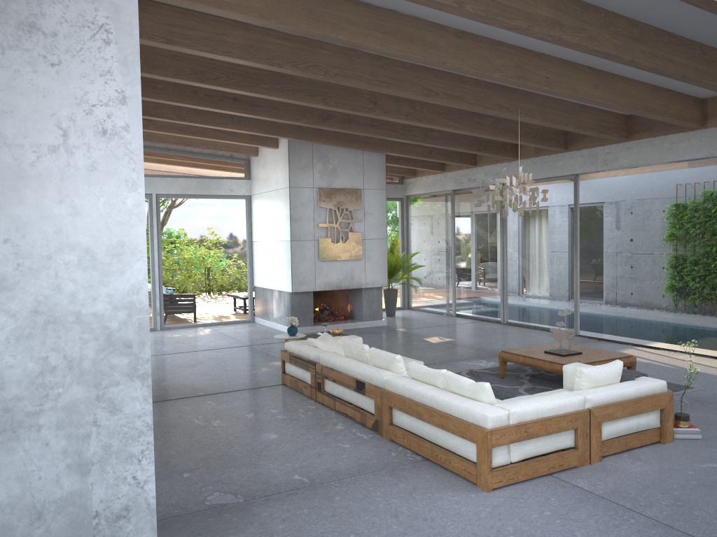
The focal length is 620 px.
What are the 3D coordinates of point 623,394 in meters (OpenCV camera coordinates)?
(2.07, 0.98, 4.84)

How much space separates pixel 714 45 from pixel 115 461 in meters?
6.90

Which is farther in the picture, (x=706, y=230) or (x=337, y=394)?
(x=706, y=230)

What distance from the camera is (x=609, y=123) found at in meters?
9.17

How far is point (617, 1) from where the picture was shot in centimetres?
553

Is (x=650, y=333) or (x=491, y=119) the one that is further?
(x=650, y=333)

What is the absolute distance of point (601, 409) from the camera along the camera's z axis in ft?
15.4

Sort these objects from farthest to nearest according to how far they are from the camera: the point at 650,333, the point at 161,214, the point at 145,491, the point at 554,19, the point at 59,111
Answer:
the point at 161,214, the point at 650,333, the point at 554,19, the point at 145,491, the point at 59,111

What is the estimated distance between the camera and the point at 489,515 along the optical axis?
383 centimetres

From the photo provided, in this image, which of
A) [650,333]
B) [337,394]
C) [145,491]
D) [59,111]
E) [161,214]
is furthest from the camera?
[161,214]

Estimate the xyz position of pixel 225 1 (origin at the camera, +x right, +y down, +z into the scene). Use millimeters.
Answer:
(-1114, -2231, 5186)

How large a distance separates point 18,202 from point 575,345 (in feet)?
22.6

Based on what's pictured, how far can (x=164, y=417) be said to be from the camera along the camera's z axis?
6137mm

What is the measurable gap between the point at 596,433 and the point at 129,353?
3.71 meters

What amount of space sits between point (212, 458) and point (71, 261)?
3237 mm

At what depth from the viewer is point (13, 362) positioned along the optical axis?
6.65 ft

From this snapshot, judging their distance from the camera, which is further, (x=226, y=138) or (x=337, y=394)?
(x=226, y=138)

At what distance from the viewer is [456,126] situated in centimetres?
928

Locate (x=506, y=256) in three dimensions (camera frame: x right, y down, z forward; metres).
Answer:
(2.87, -0.24, 12.04)

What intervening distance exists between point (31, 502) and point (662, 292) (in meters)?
14.0

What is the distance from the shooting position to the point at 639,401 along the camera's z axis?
4.89m

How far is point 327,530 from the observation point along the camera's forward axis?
3.68m

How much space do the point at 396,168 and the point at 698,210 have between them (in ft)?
20.9
